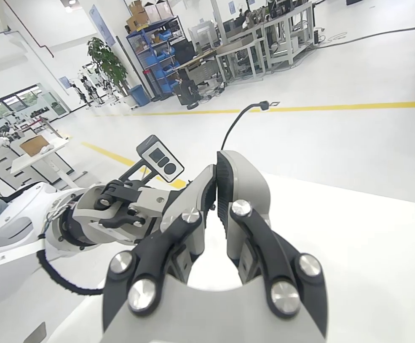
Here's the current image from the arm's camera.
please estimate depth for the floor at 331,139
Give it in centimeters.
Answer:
154 cm
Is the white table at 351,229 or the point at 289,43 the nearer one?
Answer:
the white table at 351,229
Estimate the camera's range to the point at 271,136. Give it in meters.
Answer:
1.91 m
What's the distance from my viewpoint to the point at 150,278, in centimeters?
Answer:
7 cm
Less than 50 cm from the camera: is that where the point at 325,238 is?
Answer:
yes
